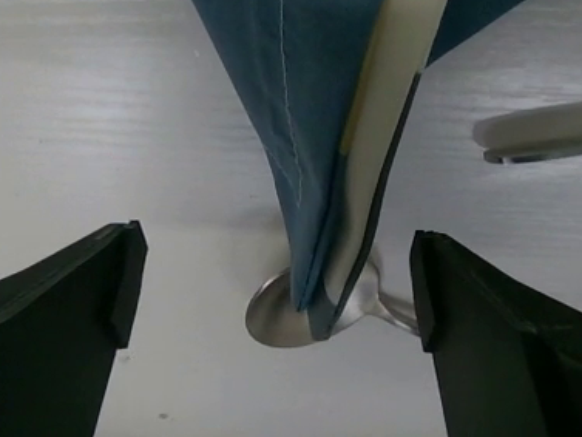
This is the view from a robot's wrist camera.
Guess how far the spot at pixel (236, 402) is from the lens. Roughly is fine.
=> I'd estimate 0.27 meters.
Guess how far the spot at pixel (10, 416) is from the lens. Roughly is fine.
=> I'd estimate 0.09 meters.
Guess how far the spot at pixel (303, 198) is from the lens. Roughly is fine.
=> I'd estimate 0.14 meters.
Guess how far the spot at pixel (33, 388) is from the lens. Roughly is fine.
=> I'd estimate 0.10 meters.
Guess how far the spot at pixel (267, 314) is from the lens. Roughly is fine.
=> I'd estimate 0.21 meters.
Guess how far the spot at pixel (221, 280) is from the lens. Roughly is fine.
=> I'd estimate 0.23 meters.
